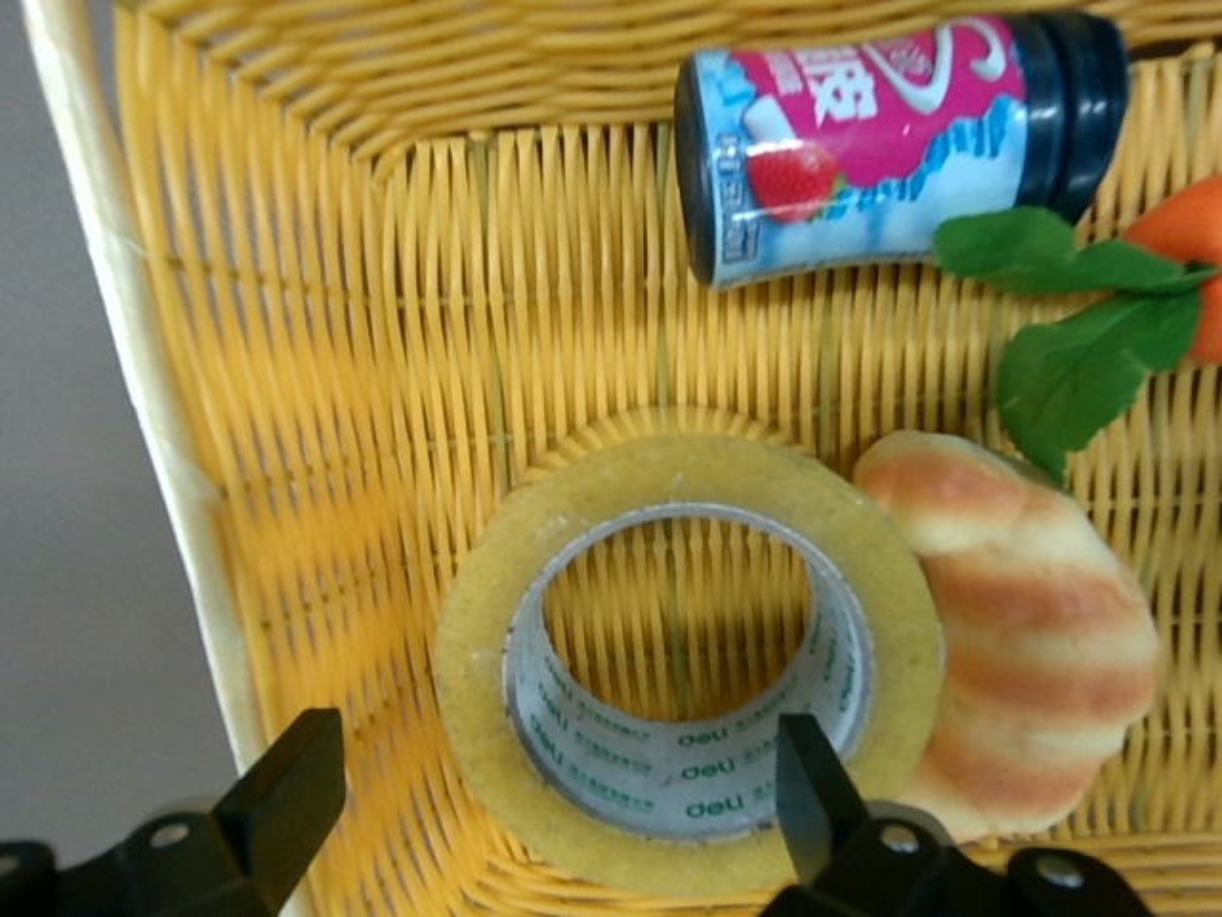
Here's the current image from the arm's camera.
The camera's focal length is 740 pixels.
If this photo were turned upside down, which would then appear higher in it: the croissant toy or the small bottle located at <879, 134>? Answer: the croissant toy
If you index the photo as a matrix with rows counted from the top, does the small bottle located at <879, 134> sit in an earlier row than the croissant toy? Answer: yes
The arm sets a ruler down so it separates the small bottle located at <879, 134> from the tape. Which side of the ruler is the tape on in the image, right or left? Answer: left
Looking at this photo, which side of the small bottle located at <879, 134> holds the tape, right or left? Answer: left
